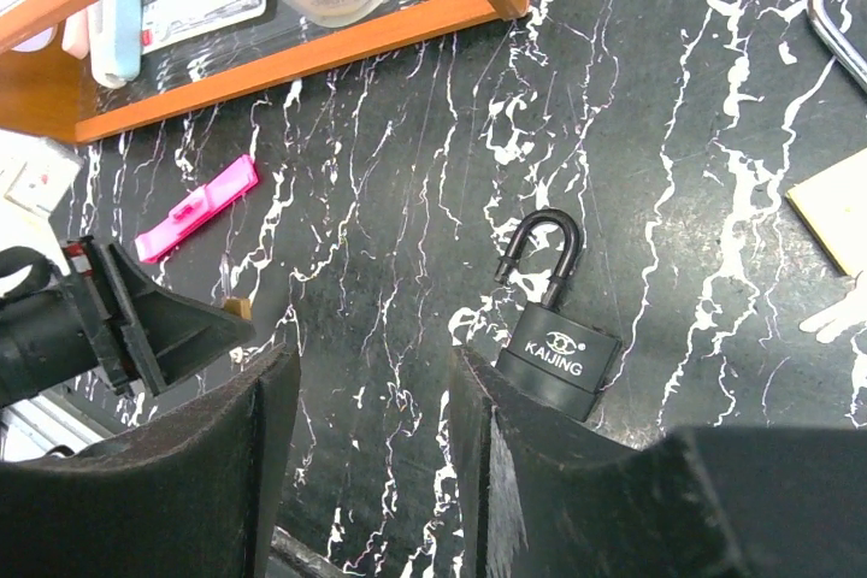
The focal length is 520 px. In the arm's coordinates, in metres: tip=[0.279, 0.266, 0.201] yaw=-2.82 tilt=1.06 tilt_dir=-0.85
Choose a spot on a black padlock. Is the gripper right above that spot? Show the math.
Black padlock: pixel (555, 361)
Going straight down, the gripper lands at: (545, 341)
Offset right in the picture ≈ 0.006 m
Offset up in the picture ≈ -0.011 m
Picture right, in the arm's axes = (cos(yaw), sin(yaw)) = (cos(-2.82), sin(-2.82)) = (-0.949, -0.316)
Picture up, in the arm's axes = (-sin(yaw), cos(yaw)) = (0.316, -0.949)
Move = offset right · picture right + offset up · picture up = 0.006 · (-0.949, -0.316) + (-0.011) · (0.316, -0.949) = (-0.009, 0.009) m
New position = tip + move = (0.279, 0.266) + (-0.009, 0.009) = (0.270, 0.275) m
Distance to move = √((-0.009)² + 0.009²) = 0.013 m
Lined up (within 0.02 m)? 0.013 < 0.02, so yes
